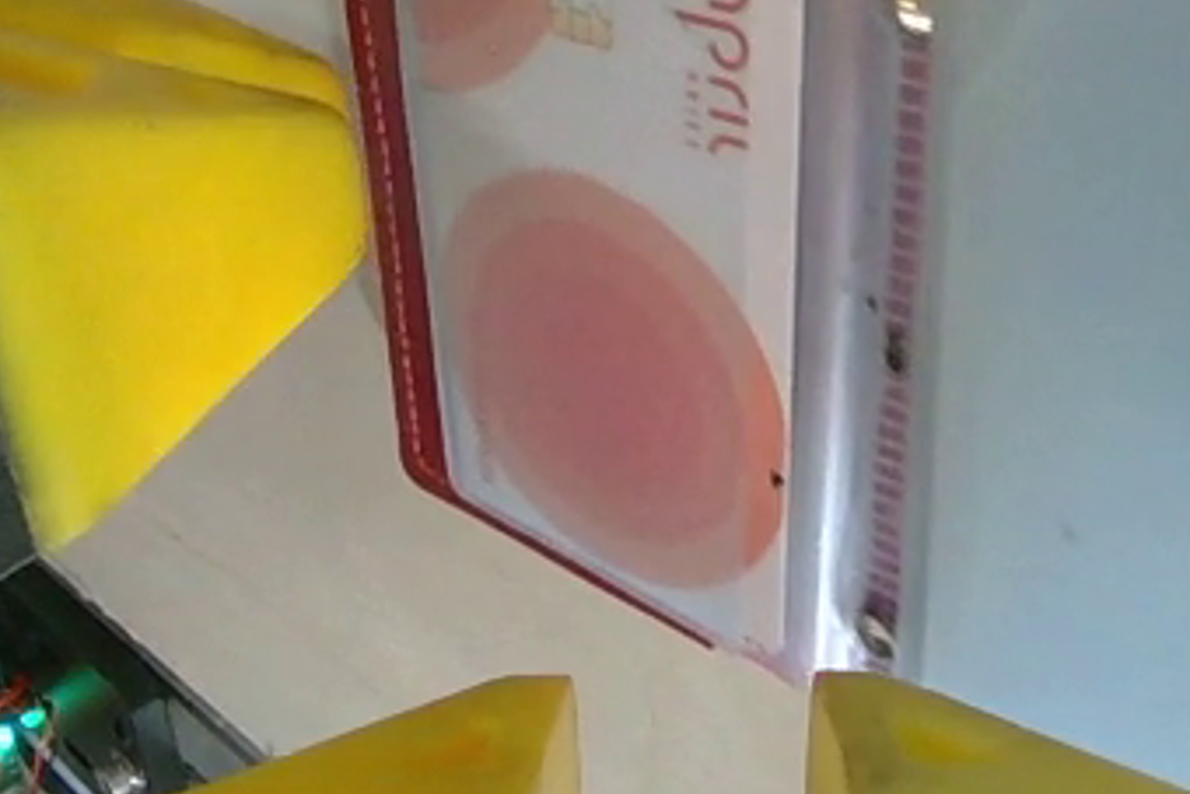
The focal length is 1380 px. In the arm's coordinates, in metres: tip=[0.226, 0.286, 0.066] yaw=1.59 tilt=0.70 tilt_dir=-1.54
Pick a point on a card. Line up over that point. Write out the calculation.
Card: pixel (600, 43)
Where the gripper would land: (1001, 462)
Offset right in the picture ≈ -0.050 m
Offset up in the picture ≈ 0.028 m
Picture right, in the arm's axes = (cos(yaw), sin(yaw)) = (cos(1.59), sin(1.59)) = (-0.019, 1.000)
Picture up, in the arm's axes = (-sin(yaw), cos(yaw)) = (-1.000, -0.019)
Move = offset right × picture right + offset up × picture up = -0.050 × (-0.019, 1.000) + 0.028 × (-1.000, -0.019) = (-0.027, -0.051) m
Goal = tip + move = (0.226, 0.286) + (-0.027, -0.051) = (0.199, 0.235) m
Distance to move = √((-0.027)² + (-0.051)²) = 0.058 m
Lined up to begin with (within 0.02 m)? 0.058 ≥ 0.02, so no
